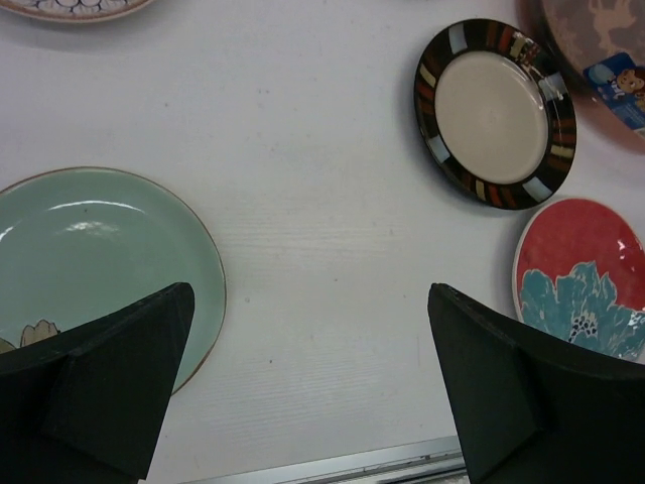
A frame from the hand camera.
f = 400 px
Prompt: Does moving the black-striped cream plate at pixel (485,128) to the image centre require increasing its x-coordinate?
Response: no

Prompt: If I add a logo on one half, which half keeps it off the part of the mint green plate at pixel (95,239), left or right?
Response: right

